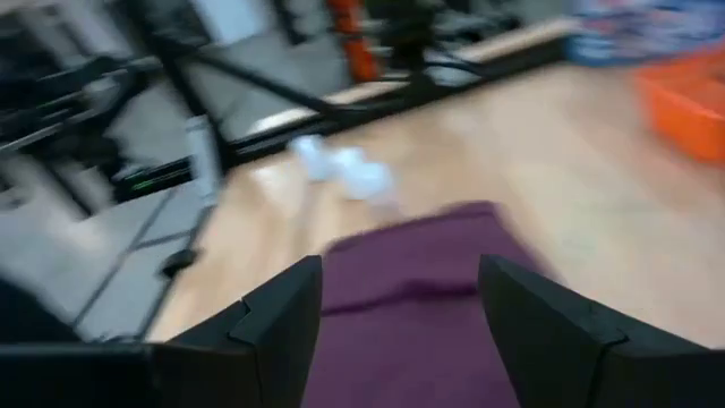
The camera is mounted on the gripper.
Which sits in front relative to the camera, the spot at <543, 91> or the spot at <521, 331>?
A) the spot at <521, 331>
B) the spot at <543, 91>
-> A
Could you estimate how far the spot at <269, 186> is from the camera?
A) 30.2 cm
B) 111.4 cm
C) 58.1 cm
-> C
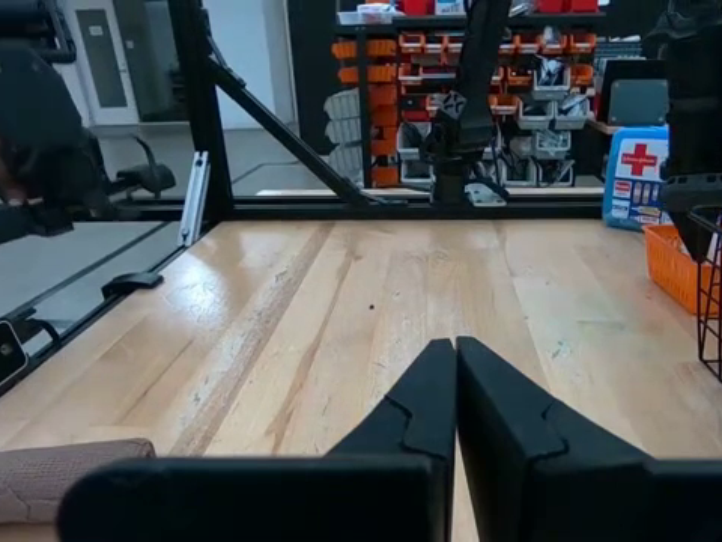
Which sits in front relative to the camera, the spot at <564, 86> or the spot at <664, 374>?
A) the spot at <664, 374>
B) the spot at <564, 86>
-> A
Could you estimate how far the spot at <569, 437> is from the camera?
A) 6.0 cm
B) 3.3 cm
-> A
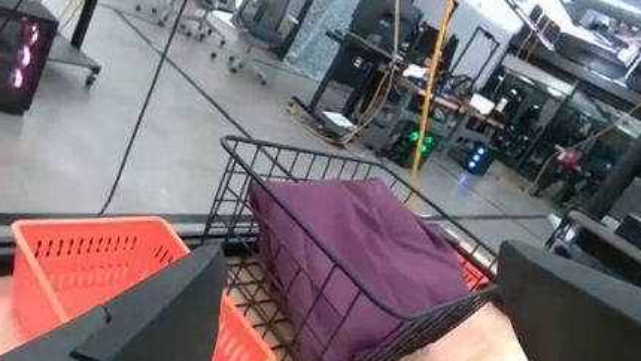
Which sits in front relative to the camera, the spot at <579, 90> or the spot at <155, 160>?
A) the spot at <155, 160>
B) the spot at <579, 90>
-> A
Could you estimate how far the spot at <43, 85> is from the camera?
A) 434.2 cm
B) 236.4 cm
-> B
